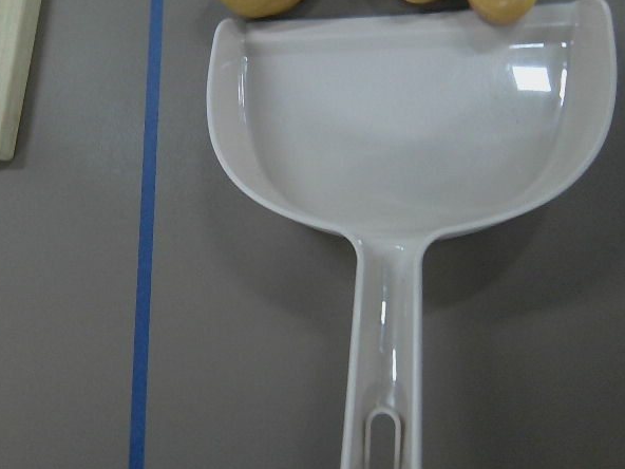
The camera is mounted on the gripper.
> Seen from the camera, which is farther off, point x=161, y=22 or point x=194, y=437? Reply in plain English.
My answer is point x=161, y=22.
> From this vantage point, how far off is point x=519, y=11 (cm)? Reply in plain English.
Around 29.4 centimeters.
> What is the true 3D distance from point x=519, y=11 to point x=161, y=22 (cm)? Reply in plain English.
I get 24.4 centimeters.
